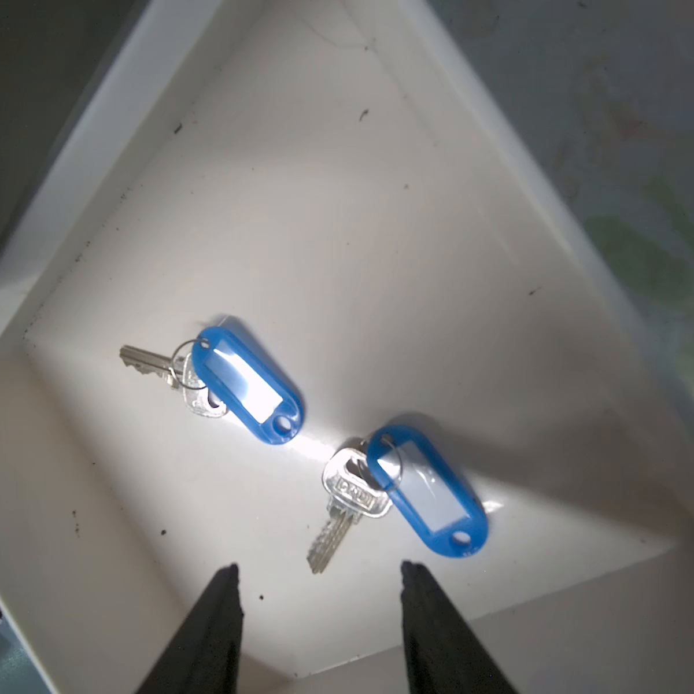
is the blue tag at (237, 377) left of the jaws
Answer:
Yes
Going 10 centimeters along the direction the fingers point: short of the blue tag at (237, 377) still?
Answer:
No
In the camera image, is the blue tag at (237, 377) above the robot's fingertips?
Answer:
Yes
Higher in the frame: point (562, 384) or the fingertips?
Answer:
Point (562, 384)
